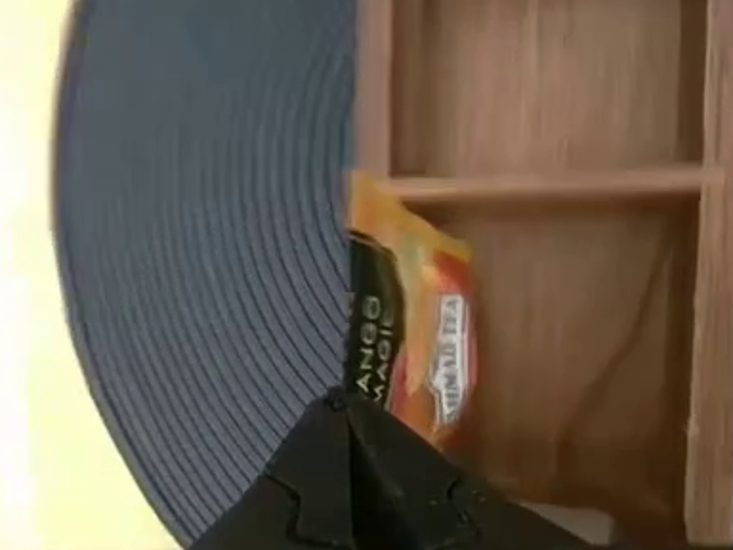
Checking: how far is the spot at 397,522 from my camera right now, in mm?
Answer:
69
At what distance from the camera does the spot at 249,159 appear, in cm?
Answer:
20.9
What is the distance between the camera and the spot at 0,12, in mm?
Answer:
246
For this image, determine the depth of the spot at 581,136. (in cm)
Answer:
17.9
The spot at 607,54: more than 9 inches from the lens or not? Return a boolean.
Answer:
False
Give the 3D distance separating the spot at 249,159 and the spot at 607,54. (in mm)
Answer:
110
